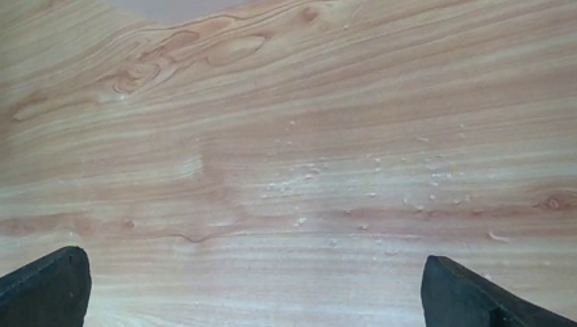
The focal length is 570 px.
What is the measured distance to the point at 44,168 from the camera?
0.436 metres

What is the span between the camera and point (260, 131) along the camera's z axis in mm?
327

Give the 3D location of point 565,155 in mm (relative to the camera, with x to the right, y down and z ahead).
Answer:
(117, -3, 240)

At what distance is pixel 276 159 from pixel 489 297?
0.221 m

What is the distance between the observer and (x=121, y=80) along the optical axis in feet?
1.292

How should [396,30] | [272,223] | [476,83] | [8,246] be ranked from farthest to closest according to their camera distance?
[8,246] → [272,223] → [396,30] → [476,83]

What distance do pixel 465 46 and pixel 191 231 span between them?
0.191 m

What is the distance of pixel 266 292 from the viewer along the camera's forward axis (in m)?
0.315

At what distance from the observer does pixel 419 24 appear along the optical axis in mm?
280

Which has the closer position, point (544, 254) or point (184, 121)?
point (544, 254)

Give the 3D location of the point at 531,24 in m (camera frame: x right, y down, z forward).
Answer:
(0.106, -0.061, 0.252)

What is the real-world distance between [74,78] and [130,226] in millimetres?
128

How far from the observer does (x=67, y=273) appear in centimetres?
13.1

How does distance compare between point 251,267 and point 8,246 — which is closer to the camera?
point 251,267

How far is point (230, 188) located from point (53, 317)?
214 millimetres

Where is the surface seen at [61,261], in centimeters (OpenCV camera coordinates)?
(-5.3, 2.3, 12.9)

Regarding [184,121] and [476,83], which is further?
[184,121]

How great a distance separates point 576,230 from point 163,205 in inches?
9.39

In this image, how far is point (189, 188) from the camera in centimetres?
35.3

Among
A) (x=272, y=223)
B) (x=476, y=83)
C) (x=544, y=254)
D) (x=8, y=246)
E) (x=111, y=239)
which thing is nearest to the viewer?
(x=544, y=254)

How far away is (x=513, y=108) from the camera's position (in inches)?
9.97

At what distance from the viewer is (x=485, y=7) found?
0.865ft

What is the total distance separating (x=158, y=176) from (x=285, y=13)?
0.133 meters
